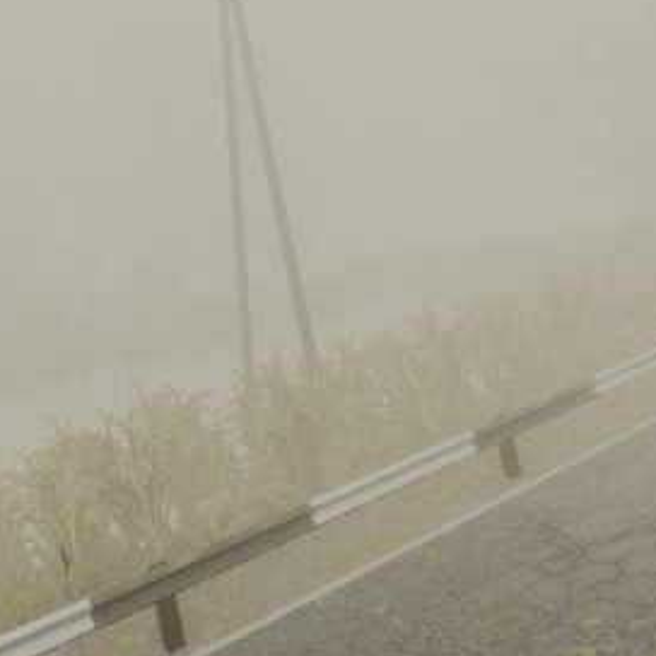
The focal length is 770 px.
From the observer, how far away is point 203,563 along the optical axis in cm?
818

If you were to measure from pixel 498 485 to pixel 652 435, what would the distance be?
2.26m

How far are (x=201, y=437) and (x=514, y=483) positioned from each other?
478 centimetres

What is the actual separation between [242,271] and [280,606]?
11.2m

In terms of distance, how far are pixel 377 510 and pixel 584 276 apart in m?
9.13

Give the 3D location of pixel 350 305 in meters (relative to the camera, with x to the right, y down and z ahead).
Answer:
(0.92, -1.19, 34.00)

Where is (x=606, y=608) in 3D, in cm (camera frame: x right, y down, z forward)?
(231, 228, 704)

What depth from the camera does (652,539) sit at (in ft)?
26.5

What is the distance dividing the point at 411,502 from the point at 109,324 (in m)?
29.5

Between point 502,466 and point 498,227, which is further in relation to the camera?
point 498,227

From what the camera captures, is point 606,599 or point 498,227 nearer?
point 606,599

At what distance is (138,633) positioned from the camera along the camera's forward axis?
8.74m

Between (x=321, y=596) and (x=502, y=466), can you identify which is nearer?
(x=321, y=596)

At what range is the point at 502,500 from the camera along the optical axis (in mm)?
9929

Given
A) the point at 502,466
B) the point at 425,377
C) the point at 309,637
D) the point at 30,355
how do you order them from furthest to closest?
the point at 30,355, the point at 425,377, the point at 502,466, the point at 309,637

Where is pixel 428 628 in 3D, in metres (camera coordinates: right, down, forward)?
(0.85, 2.57, 7.33)

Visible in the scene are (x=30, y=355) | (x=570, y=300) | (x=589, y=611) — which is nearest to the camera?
(x=589, y=611)

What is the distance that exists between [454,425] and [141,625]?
240 inches

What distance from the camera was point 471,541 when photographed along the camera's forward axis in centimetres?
893

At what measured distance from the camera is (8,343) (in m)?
34.6
